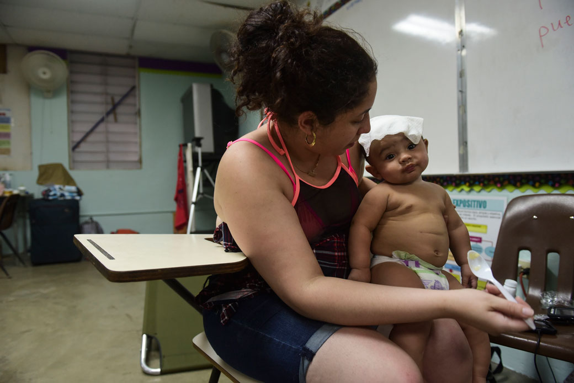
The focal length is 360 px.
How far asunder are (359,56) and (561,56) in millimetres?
1016

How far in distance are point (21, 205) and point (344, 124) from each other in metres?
5.21

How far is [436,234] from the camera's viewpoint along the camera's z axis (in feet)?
3.30

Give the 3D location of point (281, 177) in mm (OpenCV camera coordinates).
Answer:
(-12, -32, 843)

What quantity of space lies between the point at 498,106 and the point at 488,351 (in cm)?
110

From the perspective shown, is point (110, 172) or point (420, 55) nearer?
point (420, 55)

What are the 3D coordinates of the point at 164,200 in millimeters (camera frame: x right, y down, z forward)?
(-1817, 127, 5352)

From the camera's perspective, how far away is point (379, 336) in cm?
69

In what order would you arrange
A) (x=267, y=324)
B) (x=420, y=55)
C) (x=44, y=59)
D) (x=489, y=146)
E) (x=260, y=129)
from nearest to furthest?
(x=267, y=324)
(x=260, y=129)
(x=489, y=146)
(x=420, y=55)
(x=44, y=59)

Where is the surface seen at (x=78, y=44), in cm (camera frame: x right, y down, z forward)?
(-269, -189, 467)

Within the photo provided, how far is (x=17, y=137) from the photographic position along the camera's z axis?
4676 millimetres

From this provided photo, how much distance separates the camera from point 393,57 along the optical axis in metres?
2.16

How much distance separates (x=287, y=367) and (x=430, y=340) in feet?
1.11

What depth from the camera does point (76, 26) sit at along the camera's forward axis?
13.5 ft

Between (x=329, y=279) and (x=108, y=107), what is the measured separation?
17.3ft

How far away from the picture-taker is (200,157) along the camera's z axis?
13.3 feet

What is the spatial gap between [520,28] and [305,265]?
1.43 m

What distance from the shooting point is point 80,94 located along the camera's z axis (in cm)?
497

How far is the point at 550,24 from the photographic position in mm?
1363

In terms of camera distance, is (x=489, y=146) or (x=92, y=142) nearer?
(x=489, y=146)

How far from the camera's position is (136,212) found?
5.18 metres

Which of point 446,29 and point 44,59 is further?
point 44,59

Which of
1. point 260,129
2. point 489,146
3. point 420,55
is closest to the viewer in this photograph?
point 260,129
